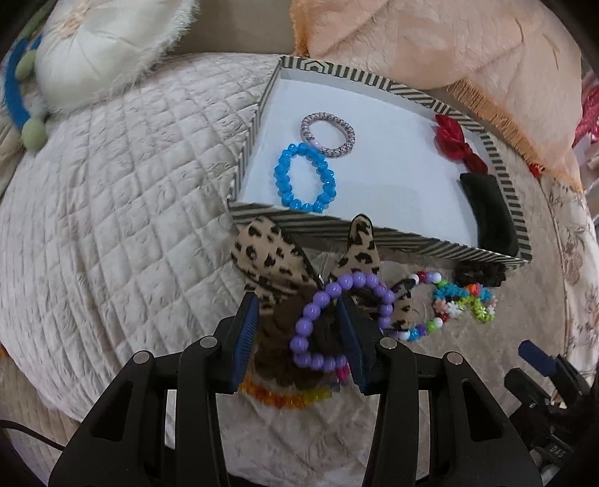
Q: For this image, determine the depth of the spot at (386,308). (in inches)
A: ~5.4 in
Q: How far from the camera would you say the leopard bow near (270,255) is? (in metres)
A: ~0.134 m
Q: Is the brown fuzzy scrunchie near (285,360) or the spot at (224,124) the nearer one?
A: the brown fuzzy scrunchie near (285,360)
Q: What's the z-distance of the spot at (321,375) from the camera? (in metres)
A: ~0.121 m
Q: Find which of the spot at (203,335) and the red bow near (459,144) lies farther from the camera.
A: the red bow near (459,144)
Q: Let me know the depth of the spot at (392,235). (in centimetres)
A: ~14.9 cm
